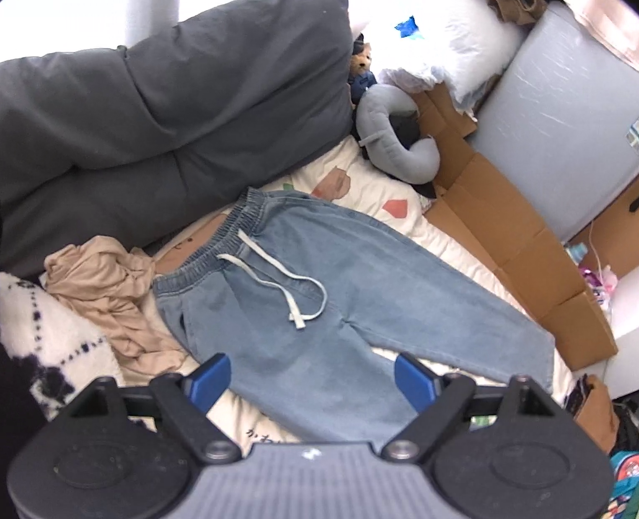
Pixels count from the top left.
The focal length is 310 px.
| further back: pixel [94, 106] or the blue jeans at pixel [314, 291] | The blue jeans at pixel [314, 291] |
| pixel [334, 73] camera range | 583mm |
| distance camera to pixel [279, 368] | 498mm |
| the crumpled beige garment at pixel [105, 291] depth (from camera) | 402mm |
